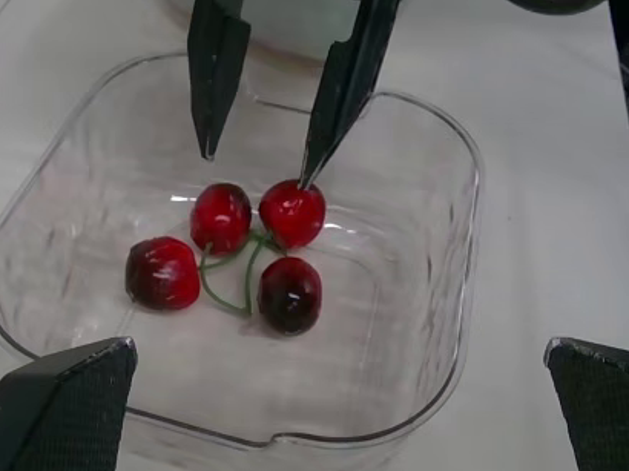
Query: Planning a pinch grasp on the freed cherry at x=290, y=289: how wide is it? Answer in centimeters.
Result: 2.5 centimeters
